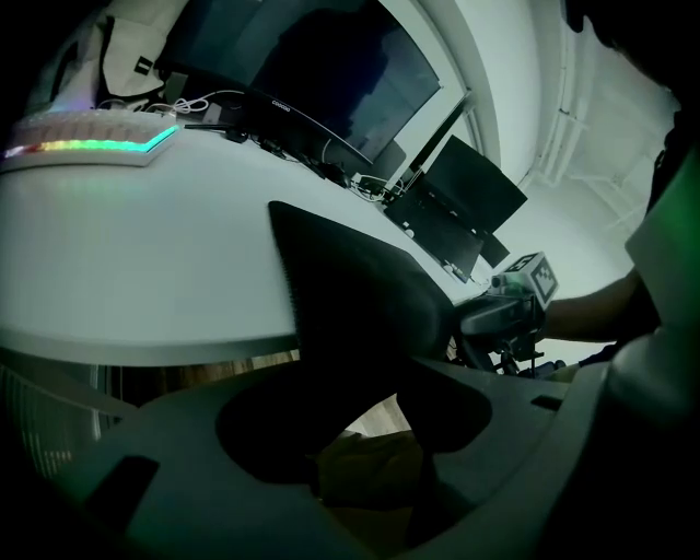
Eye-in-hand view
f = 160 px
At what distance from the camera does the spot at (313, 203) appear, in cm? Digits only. 20.4
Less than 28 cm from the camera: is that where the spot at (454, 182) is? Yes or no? No.
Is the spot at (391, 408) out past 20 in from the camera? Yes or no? Yes.
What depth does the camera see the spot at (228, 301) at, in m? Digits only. 0.060
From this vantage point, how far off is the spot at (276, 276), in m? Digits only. 0.090
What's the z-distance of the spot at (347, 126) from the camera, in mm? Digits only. 341
